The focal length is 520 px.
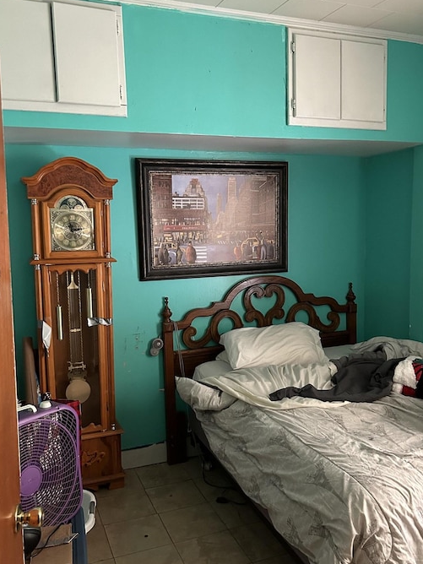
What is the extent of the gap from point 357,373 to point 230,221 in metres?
1.26

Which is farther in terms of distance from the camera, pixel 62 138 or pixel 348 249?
pixel 348 249

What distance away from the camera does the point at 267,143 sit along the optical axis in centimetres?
303

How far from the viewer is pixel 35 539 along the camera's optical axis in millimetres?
1668

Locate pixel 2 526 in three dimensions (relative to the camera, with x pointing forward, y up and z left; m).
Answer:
(1.04, -0.48, 0.41)

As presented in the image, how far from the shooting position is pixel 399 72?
10.2 feet

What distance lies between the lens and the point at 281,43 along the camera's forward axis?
282cm

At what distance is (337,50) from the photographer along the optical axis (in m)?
2.93

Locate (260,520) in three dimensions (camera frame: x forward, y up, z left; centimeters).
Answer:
(267, -122, -25)

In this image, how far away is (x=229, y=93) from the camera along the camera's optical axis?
2.76 m

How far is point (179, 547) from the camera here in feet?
8.29

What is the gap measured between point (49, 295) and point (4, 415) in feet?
5.91

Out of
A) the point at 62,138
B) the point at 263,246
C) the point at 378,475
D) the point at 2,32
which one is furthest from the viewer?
the point at 263,246

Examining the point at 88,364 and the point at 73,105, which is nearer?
the point at 73,105

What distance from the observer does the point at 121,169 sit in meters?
3.16

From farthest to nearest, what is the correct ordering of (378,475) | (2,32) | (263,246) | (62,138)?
(263,246) → (62,138) → (2,32) → (378,475)

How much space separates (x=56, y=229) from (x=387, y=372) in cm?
195

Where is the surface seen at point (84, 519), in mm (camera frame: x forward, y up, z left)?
(2092, -948, 508)

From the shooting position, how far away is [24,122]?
7.96 feet

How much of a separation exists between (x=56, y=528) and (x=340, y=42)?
2.78 metres

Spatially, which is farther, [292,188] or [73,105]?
[292,188]

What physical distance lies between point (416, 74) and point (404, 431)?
2.13 metres

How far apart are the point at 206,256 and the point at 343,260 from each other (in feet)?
3.54
